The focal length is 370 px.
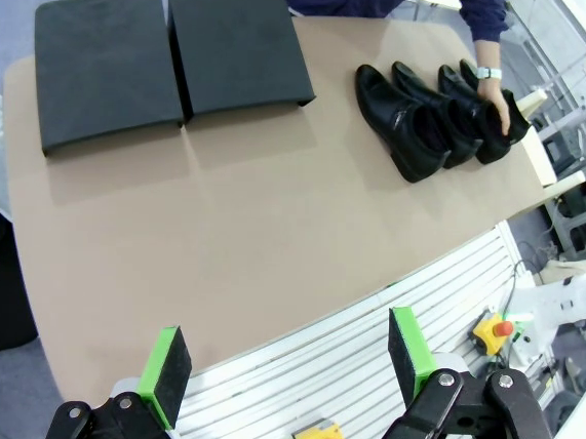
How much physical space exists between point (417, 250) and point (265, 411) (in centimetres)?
40.4

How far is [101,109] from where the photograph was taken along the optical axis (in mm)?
461

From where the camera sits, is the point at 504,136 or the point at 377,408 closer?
the point at 377,408

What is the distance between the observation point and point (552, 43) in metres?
2.412

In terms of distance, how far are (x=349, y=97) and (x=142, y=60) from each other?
1.348 feet

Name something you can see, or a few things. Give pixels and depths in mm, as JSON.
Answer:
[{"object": "white slatted rail", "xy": [362, 348], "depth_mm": 710}, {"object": "stand", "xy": [234, 50], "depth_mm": 553}]

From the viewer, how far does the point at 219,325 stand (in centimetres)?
50.0

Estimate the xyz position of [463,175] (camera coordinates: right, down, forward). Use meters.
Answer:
(0.383, -0.098, 0.774)

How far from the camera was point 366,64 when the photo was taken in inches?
30.50

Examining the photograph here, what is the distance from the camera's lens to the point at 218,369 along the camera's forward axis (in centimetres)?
60.9

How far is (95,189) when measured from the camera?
496 millimetres

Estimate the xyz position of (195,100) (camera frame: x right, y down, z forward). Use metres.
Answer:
(-0.145, -0.179, 0.523)

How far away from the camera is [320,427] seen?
593 mm

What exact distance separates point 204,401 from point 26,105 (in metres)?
0.594

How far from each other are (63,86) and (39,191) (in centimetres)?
15.8

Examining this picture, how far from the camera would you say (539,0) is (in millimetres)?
2337

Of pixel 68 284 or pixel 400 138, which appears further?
pixel 400 138

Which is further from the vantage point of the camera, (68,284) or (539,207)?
(539,207)
